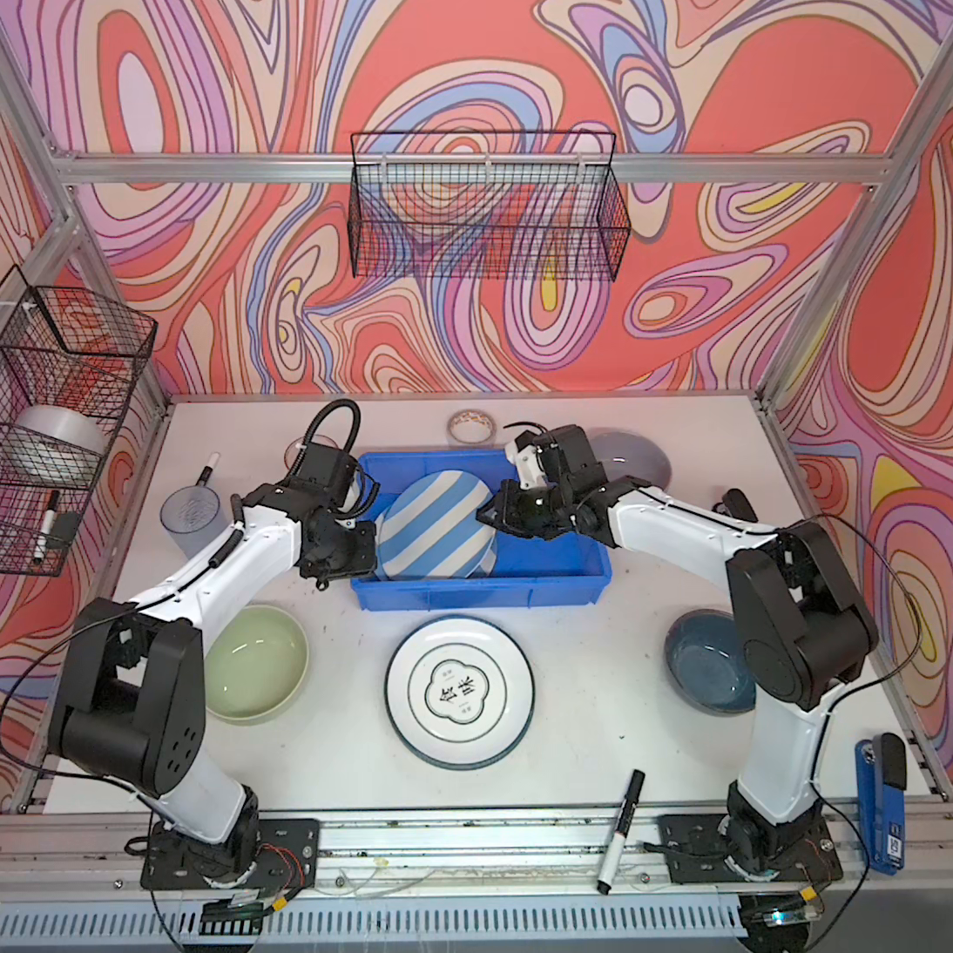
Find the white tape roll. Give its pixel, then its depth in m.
(62, 443), 0.704 m
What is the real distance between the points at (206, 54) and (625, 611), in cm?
96.3
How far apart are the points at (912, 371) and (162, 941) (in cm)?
118.8
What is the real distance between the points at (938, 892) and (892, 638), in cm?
32.9
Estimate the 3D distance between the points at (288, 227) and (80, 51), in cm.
33.6
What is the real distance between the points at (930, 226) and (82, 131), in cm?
118.1
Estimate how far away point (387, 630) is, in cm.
93.3
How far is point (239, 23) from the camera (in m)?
0.815
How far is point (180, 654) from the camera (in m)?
0.446
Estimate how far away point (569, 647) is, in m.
0.915
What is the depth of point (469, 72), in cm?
86.9
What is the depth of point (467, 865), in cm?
73.7
